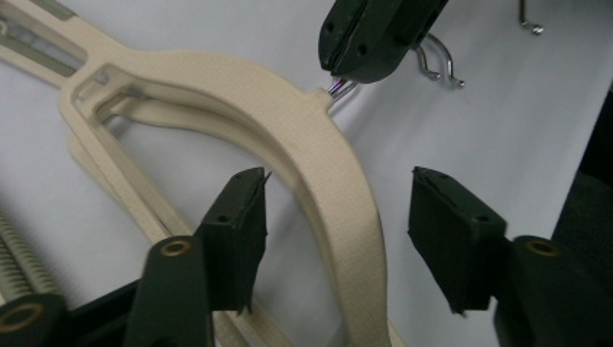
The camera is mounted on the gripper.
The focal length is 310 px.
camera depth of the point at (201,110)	13.9 centimetres
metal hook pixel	(450,65)
